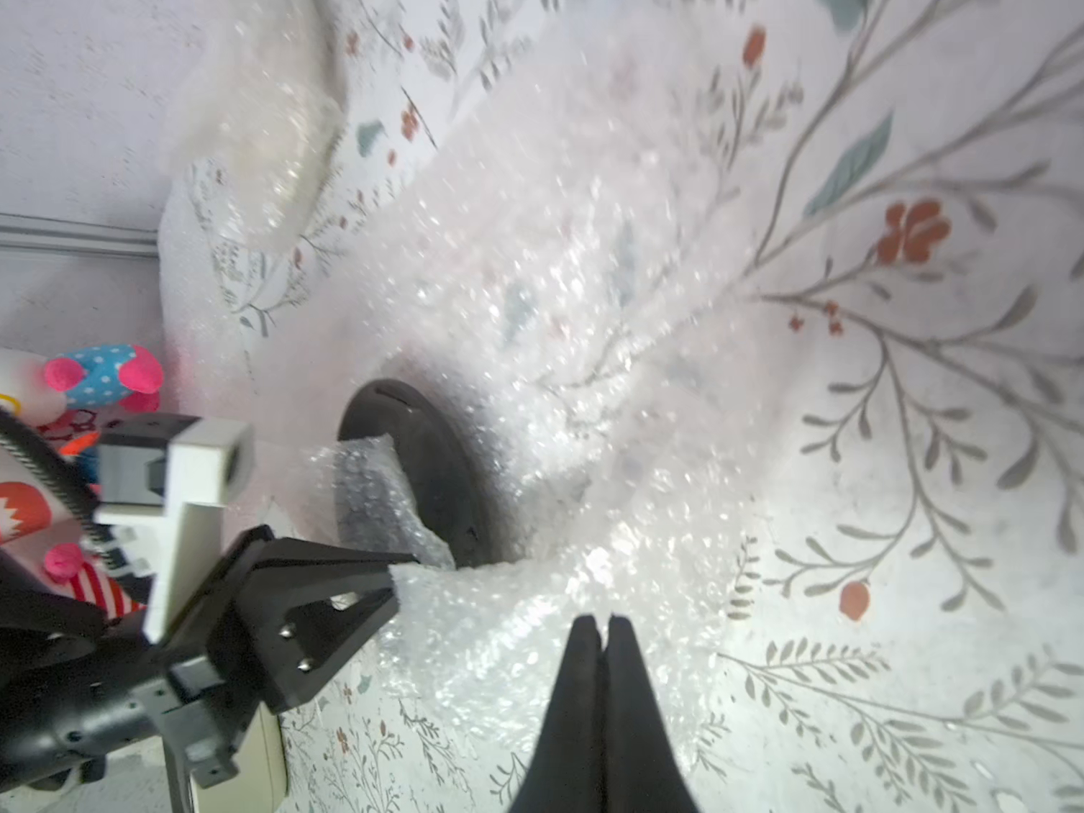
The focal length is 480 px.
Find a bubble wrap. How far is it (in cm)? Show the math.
Pixel: (533, 289)
Opposite edges: (419, 178), (707, 689)
Apparent span = sqrt((707 - 419)^2 + (689 - 178)^2) = 587 px
Real span: about 25.6 cm
Distance from the camera = focal length * real span / apparent span = 480 * 25.6 / 587 = 20.9 cm
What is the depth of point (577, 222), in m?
0.19
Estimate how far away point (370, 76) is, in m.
0.28
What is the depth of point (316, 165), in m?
0.31
